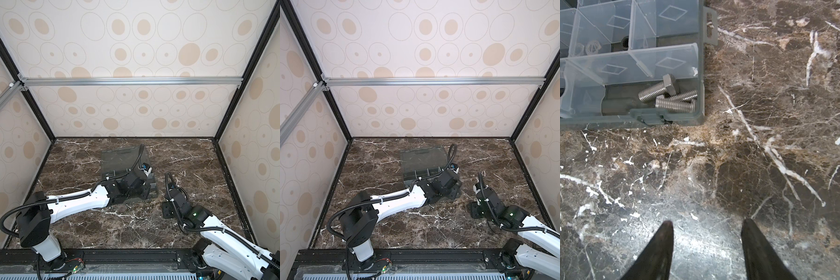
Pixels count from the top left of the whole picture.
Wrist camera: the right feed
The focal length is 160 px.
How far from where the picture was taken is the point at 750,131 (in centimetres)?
18.6

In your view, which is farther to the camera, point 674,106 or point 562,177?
point 562,177

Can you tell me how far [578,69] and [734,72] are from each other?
0.186 metres

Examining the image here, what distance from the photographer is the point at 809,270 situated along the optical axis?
0.153 m

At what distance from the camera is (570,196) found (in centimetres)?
21.9

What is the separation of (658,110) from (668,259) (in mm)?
116

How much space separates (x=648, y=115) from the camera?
6.46 inches

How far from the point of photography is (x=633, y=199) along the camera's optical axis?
201mm

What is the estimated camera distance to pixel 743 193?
17.7 centimetres

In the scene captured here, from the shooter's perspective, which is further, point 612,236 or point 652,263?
point 612,236

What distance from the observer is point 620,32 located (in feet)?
0.734

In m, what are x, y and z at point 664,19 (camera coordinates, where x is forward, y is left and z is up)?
(0.202, 0.045, 0.144)

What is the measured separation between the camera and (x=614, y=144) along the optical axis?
0.218 m

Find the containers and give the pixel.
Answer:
[641, 60]

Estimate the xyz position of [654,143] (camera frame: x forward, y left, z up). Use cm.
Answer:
(20.7, 5.9, -0.5)

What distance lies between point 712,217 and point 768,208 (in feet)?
0.206

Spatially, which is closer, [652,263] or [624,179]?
[652,263]

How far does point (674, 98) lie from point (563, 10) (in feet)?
0.534
